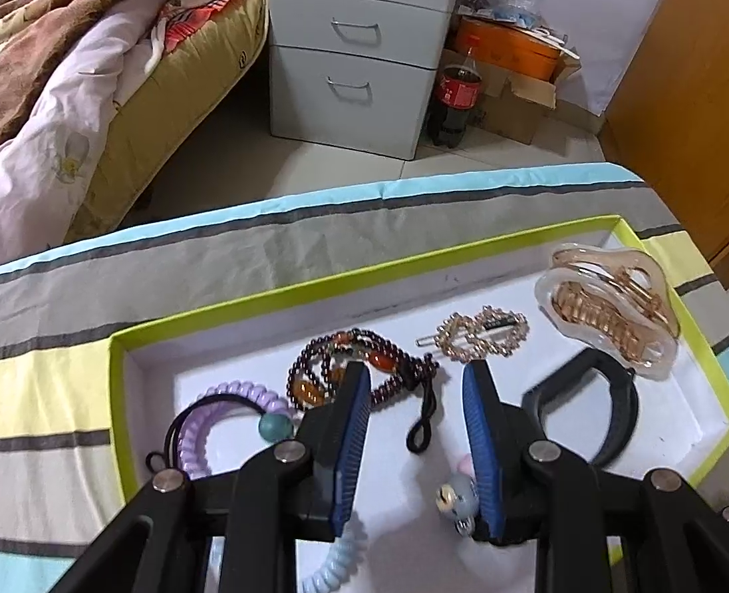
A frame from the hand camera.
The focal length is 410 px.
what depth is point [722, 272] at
~57.5 centimetres.
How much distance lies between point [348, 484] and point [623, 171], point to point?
~34.0 centimetres.
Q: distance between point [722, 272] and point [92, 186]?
~107.6 centimetres.
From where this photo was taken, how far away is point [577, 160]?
~109.7 centimetres.
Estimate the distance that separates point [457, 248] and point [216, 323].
~11.0 centimetres.
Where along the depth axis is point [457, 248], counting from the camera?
~18.1 centimetres.
